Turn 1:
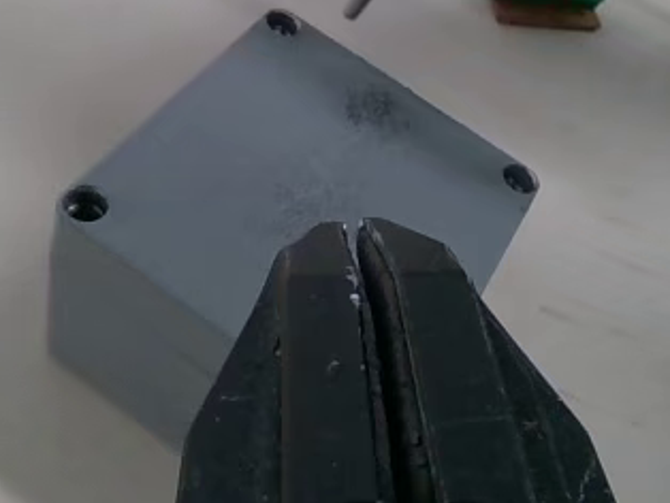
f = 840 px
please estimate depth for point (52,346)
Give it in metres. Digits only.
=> 0.184
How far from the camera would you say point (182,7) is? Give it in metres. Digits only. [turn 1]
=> 0.262
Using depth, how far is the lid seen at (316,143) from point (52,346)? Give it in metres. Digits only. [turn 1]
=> 0.073
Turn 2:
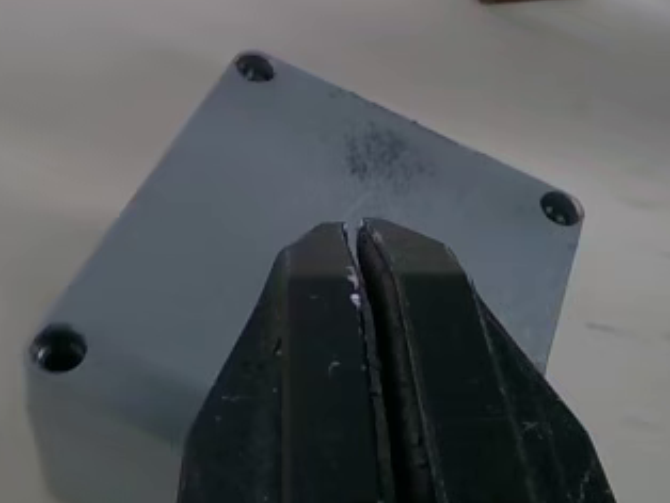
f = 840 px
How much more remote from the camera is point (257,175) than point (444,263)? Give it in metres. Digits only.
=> 0.071
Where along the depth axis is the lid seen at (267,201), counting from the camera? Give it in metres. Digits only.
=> 0.149
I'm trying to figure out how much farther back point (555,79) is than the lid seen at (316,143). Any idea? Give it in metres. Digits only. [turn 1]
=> 0.125
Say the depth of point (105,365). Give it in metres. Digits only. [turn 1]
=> 0.177
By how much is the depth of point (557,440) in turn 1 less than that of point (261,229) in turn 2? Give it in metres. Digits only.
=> 0.079
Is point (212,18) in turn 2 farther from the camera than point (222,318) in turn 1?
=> yep
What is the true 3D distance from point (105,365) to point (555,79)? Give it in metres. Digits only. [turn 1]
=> 0.197
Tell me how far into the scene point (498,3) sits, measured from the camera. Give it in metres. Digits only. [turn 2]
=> 0.284
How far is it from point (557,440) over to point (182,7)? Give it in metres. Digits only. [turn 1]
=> 0.226
